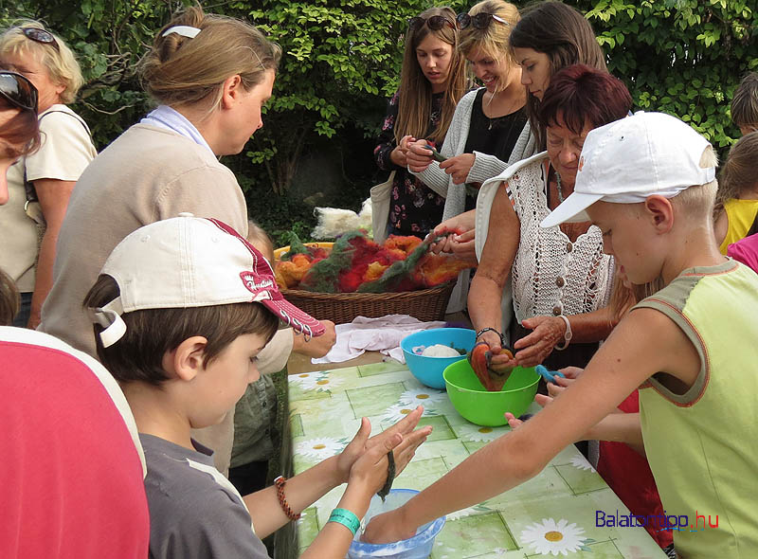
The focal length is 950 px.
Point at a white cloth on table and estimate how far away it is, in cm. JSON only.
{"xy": [374, 336], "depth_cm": 208.2}
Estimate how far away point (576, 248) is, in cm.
188.3
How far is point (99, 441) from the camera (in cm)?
106.5
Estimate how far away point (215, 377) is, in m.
1.350
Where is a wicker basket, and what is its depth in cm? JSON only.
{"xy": [369, 301], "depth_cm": 219.4}
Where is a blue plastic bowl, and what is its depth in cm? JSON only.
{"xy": [435, 364], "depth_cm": 180.5}
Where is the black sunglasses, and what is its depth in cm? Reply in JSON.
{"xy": [478, 20], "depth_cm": 228.6}
